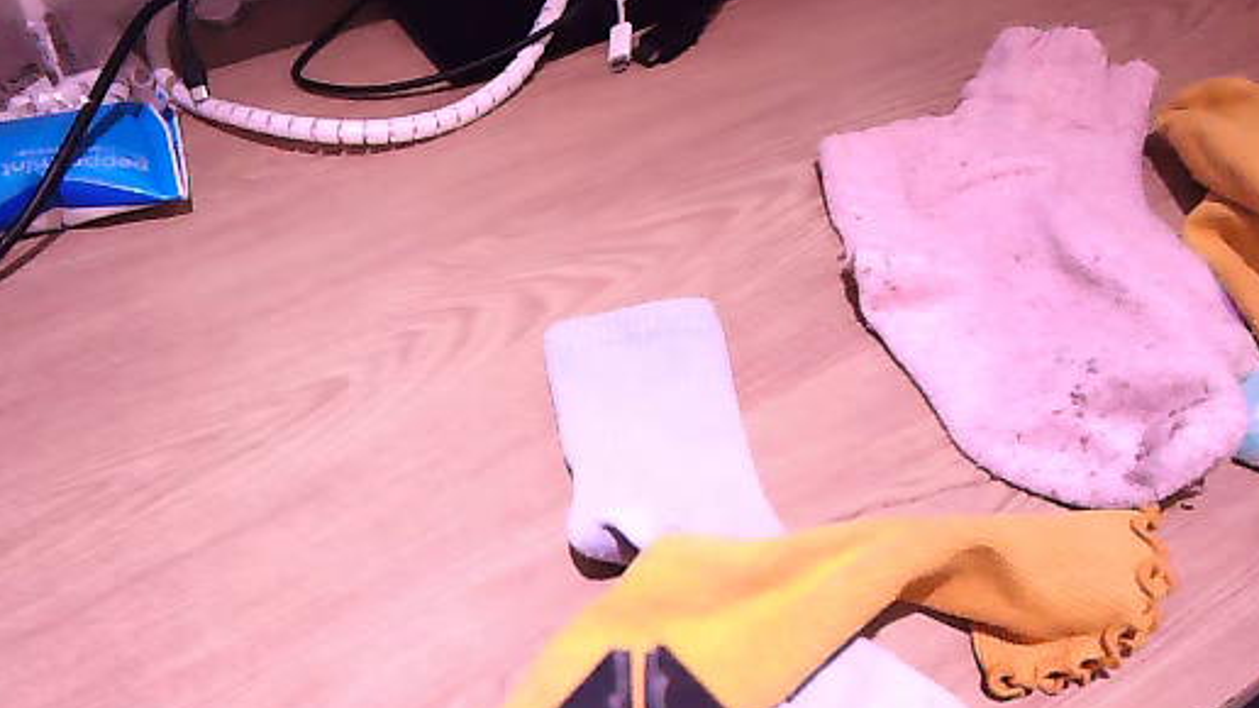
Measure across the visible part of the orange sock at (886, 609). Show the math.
True span ≈ 20.0 cm
Opposite edges: (532, 666), (1170, 564)
Span in the image = √((1170 - 532)² + (666 - 564)²) = 646 px
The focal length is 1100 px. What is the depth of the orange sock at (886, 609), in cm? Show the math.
Depth = focal length × true span / span in the image = 1100 × 20.0 / 646 = 34.1 cm
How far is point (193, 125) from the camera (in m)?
0.57
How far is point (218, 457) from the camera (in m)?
0.41
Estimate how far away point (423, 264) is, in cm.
48.4
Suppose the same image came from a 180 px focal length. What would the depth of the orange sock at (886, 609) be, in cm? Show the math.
Depth = focal length × true span / span in the image = 180 × 20.0 / 646 = 5.6 cm
